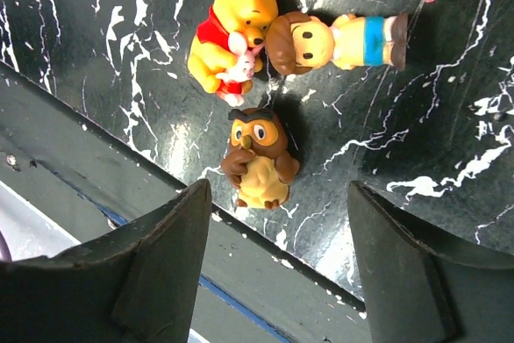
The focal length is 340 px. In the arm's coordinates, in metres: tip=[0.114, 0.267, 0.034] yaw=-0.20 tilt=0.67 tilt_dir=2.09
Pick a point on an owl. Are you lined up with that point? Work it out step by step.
Owl: pixel (258, 159)
Where the gripper would land if lowered vertically: (281, 185)
Error right in the picture ≈ -0.009 m
Error up in the picture ≈ 0.013 m
Picture right, in the arm's axes = (cos(yaw), sin(yaw)) = (cos(-0.20), sin(-0.20)) = (0.980, -0.199)
Picture up, in the arm's axes = (-sin(yaw), cos(yaw)) = (0.199, 0.980)
Move = error right · picture right + error up · picture up = -0.009 · (0.980, -0.199) + 0.013 · (0.199, 0.980) = (-0.006, 0.015) m
New position = tip + move = (0.114, 0.267) + (-0.006, 0.015) = (0.108, 0.282) m
Distance to move = √((-0.006)² + 0.015²) = 0.016 m
Lined up (within 0.02 m)? 0.016 < 0.02, so yes
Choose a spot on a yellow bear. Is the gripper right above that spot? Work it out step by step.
Yellow bear: pixel (223, 39)
Where the gripper would land if lowered vertically: (281, 185)
Error right in the picture ≈ -0.021 m
Error up in the picture ≈ 0.062 m
Picture right, in the arm's axes = (cos(yaw), sin(yaw)) = (cos(-0.20), sin(-0.20)) = (0.980, -0.199)
Picture up, in the arm's axes = (-sin(yaw), cos(yaw)) = (0.199, 0.980)
Move = error right · picture right + error up · picture up = -0.021 · (0.980, -0.199) + 0.062 · (0.199, 0.980) = (-0.008, 0.065) m
New position = tip + move = (0.114, 0.267) + (-0.008, 0.065) = (0.106, 0.332) m
Distance to move = √((-0.008)² + 0.065²) = 0.065 m
Lined up (within 0.02 m)? 0.065 ≥ 0.02, so no
